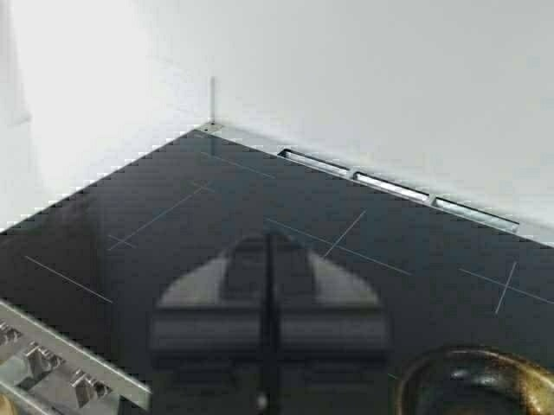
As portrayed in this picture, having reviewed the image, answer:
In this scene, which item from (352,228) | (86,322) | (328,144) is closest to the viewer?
(86,322)

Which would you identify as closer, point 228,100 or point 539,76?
point 539,76

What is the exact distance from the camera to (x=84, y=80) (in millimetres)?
1297

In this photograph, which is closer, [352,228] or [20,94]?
[352,228]

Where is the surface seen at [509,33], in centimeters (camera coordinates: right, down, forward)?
(31.1, -26.2, 77.9)

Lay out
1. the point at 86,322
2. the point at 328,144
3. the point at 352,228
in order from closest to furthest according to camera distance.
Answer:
the point at 86,322
the point at 352,228
the point at 328,144

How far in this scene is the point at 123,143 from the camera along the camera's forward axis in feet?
3.494

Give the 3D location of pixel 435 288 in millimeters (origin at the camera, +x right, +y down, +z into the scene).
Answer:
(203, 80, 747)

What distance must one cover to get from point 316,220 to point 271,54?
32.7cm

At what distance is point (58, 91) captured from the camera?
1259 millimetres

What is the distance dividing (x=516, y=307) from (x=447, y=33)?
39.5cm

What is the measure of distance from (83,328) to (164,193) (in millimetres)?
312

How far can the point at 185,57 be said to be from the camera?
3.635ft

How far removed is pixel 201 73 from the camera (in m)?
1.103

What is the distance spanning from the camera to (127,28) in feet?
3.788

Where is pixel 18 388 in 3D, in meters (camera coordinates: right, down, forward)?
(-0.339, 0.211, 0.752)

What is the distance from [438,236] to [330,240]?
0.531 feet

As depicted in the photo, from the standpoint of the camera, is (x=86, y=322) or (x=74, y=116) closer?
(x=86, y=322)

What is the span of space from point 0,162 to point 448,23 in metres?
0.755

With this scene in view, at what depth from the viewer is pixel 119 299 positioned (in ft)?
2.306

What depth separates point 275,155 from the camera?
1.040 metres

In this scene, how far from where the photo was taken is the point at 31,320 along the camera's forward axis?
0.659 metres

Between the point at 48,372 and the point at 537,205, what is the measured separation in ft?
2.411
